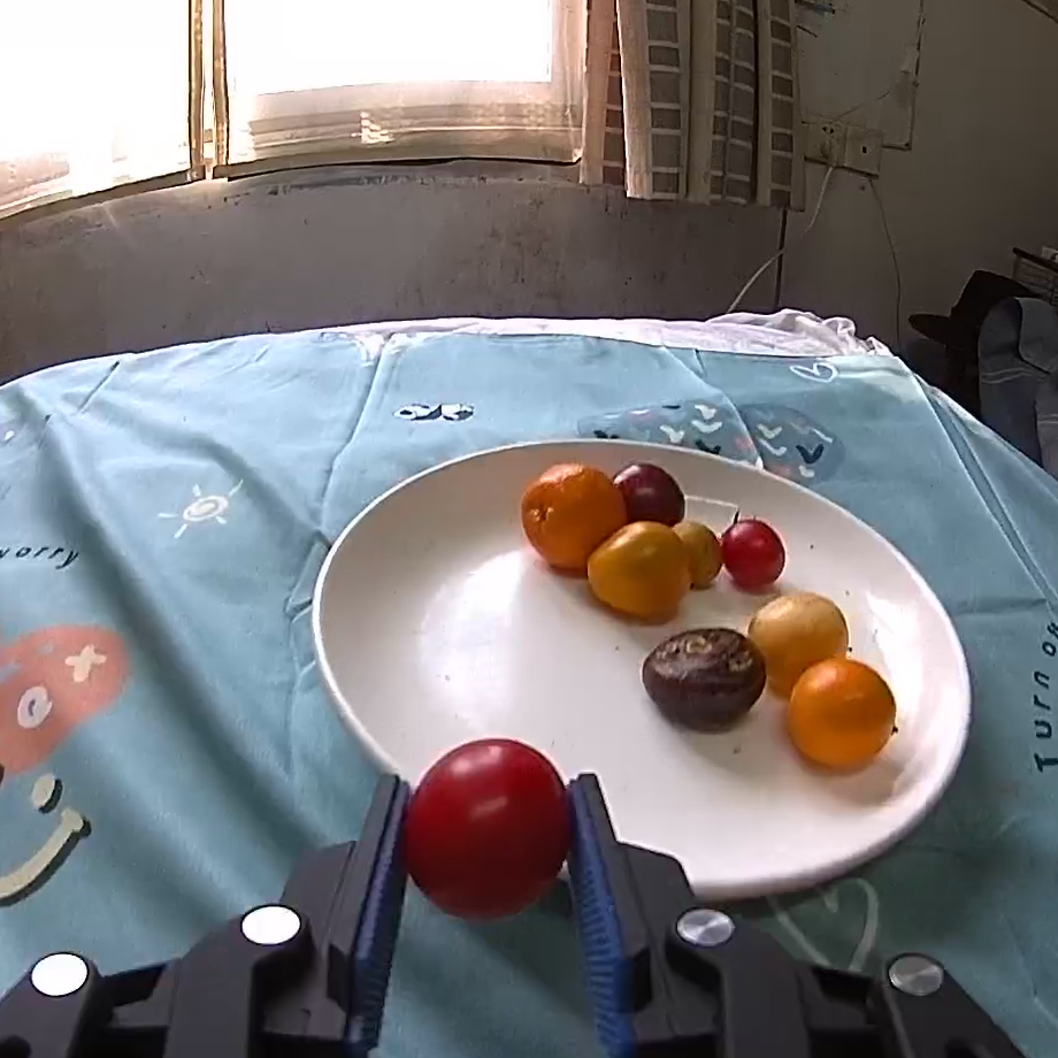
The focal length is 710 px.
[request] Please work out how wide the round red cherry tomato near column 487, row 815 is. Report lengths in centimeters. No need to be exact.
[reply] 3
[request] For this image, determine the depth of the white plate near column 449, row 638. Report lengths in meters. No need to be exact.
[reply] 0.28
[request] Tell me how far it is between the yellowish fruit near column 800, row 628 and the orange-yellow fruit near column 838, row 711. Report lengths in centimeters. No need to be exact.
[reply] 4
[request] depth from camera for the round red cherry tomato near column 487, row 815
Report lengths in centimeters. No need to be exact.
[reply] 11
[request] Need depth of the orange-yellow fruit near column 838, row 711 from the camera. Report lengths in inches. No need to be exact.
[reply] 8
